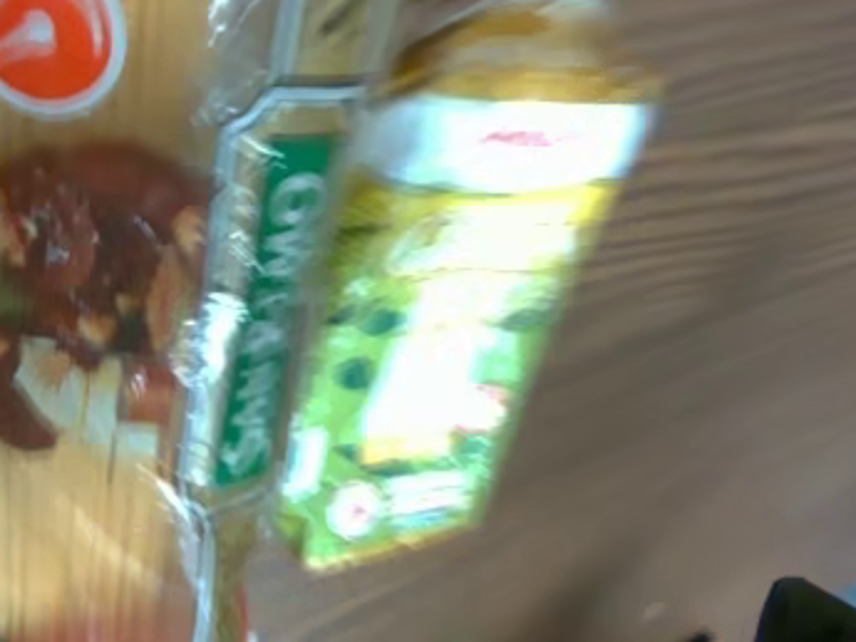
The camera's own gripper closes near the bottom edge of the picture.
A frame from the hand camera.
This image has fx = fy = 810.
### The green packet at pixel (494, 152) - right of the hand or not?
yes

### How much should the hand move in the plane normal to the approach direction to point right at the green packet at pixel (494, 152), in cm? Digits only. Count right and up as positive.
2.9, 3.9

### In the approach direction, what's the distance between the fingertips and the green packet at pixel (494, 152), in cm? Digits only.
7.0

